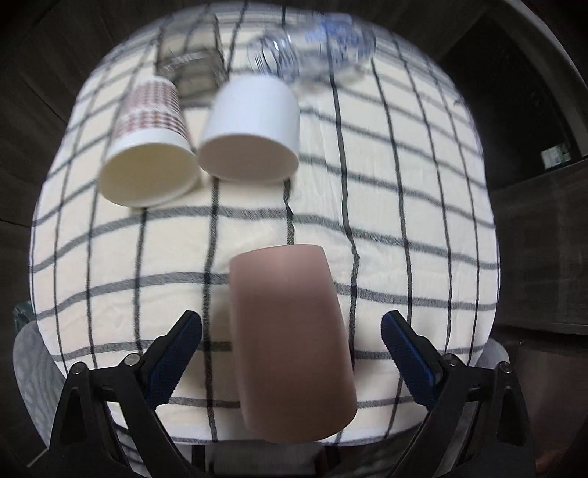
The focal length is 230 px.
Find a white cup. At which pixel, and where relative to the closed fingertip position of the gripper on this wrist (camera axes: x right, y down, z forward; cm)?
(249, 129), offset (-2.2, -9.9, -2.5)

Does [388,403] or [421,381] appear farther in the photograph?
[388,403]

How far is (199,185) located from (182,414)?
196 millimetres

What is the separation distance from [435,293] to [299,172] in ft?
0.56

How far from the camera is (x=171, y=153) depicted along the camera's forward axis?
0.11m

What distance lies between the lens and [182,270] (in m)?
0.15

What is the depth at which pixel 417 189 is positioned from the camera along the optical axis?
0.640ft

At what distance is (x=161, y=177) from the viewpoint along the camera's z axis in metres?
0.13

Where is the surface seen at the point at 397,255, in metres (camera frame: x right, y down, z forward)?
(0.093, 0.005, 0.184)

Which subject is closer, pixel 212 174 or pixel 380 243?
pixel 212 174

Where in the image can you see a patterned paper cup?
(146, 147)

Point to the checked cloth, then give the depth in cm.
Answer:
(404,206), 19.0 cm

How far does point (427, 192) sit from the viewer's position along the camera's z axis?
197mm

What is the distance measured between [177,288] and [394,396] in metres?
0.22

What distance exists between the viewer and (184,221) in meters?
0.16

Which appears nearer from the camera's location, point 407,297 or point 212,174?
point 212,174

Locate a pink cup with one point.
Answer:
[290,342]

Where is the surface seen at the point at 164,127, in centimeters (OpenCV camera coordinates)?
(-7.6, -7.4, 10.5)

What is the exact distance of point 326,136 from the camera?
0.18 meters

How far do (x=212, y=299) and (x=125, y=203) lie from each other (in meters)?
0.10

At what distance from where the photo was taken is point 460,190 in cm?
20.7
